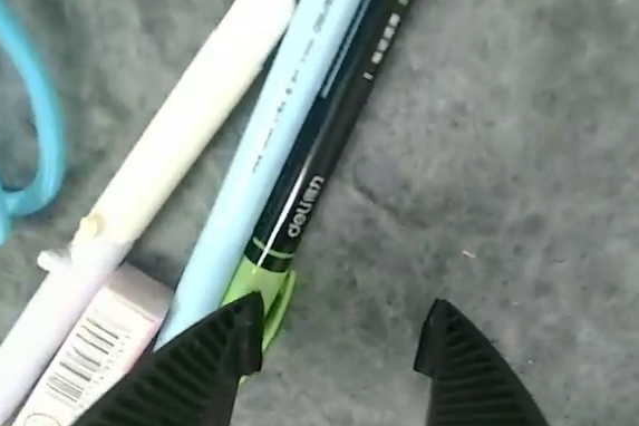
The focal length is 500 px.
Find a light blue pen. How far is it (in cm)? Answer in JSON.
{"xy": [269, 153], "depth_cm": 10.9}
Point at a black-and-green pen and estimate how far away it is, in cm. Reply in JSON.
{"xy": [347, 126], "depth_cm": 10.9}
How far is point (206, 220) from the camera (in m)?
0.121
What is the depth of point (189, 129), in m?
0.108
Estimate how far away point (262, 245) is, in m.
0.116
